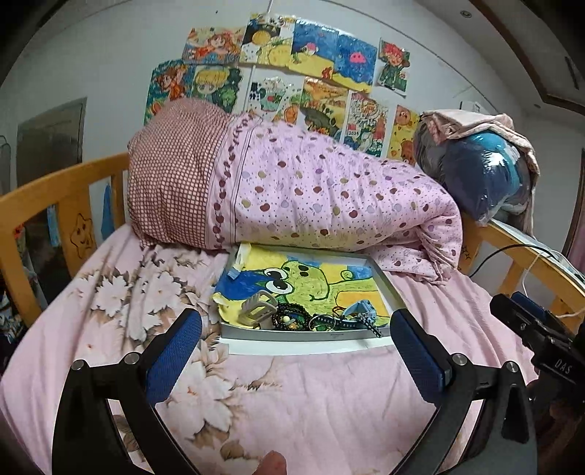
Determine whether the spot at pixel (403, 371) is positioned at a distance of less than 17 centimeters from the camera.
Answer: no
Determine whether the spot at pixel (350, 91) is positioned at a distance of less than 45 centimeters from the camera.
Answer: no
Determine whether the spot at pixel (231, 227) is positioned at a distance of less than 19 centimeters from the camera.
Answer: no
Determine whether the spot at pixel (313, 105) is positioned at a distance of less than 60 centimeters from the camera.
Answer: no
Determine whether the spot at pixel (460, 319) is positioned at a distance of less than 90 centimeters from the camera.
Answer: yes
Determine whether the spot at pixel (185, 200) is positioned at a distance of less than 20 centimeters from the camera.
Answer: no
